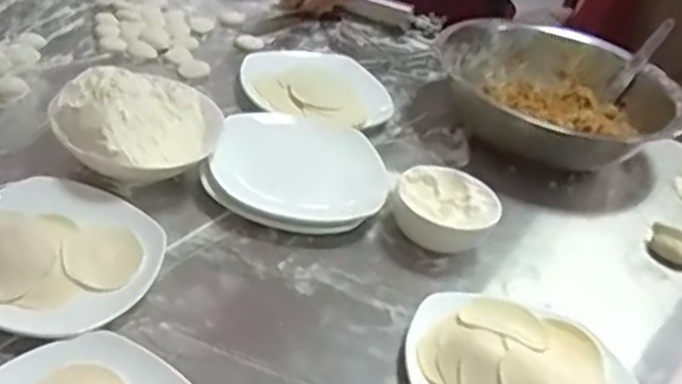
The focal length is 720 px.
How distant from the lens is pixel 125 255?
638 millimetres

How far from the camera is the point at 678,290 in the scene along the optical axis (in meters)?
0.778

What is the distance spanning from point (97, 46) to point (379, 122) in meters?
0.374

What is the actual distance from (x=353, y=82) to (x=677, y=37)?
24.53 inches

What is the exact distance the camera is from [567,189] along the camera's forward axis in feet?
2.931

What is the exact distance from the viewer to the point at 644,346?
2.296 ft

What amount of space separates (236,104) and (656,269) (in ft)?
1.581

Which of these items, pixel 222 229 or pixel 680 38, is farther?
pixel 680 38

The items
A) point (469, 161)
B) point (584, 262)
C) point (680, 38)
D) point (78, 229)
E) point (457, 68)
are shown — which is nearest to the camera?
point (78, 229)

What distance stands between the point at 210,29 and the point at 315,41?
0.150m

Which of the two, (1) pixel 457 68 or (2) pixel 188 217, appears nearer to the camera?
(2) pixel 188 217

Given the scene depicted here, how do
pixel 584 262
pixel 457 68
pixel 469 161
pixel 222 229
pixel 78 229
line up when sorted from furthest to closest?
pixel 457 68 > pixel 469 161 > pixel 584 262 > pixel 222 229 > pixel 78 229

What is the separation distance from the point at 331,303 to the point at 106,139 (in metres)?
0.245

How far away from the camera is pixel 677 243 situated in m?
0.808

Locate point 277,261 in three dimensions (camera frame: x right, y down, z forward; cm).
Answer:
(-6.1, 6.4, 66.7)

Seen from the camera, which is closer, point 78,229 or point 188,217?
point 78,229

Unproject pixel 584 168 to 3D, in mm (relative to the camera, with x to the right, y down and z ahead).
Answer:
(271, -24, 911)

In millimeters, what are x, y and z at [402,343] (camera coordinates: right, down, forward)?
(47, 126, 614)

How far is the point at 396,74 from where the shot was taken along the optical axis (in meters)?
1.026

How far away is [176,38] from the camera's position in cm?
96.5

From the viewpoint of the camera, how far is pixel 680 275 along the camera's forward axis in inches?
31.26

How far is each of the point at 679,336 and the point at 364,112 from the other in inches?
15.14

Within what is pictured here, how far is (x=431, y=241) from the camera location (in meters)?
0.734
